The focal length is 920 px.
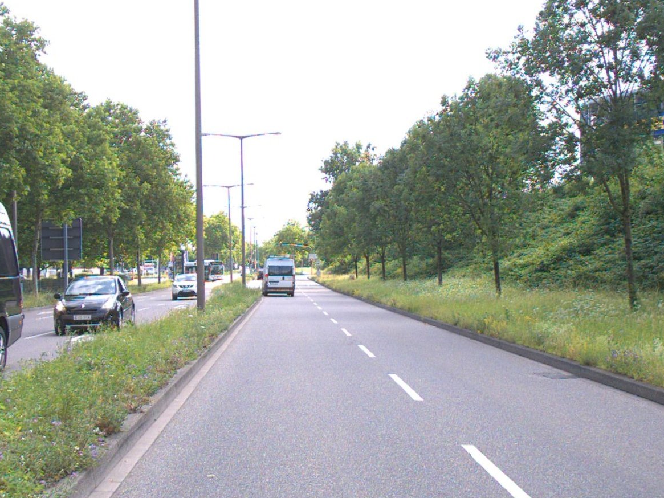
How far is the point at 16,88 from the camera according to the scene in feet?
127

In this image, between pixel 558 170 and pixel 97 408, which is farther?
pixel 558 170

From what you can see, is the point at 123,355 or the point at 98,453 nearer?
the point at 98,453

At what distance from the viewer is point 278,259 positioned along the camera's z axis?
6240 cm

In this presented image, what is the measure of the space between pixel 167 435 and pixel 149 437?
0.83ft

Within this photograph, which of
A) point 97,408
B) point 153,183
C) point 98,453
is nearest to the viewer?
point 98,453

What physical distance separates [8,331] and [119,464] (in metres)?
7.46

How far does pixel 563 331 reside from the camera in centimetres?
1777

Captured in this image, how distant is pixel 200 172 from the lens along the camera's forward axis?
88.2ft

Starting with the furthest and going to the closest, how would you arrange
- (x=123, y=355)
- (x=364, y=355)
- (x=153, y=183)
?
(x=153, y=183) → (x=364, y=355) → (x=123, y=355)

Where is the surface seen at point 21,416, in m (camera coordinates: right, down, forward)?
(-2.63, 1.35, 7.69)

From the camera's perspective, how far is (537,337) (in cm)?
1825

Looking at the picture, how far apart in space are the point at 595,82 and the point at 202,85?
11072 millimetres

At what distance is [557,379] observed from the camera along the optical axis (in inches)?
547

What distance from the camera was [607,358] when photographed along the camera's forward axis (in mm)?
14205

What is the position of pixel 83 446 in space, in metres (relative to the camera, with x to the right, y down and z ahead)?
(-1.89, 1.43, 6.94)

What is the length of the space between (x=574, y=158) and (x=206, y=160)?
10430mm

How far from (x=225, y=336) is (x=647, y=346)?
403 inches

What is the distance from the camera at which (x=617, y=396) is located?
12.0 meters

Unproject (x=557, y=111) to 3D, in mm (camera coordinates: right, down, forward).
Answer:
(5639, -3272, 23361)

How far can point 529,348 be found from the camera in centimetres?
1786

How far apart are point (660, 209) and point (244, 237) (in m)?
32.4

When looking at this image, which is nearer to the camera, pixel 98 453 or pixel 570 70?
pixel 98 453
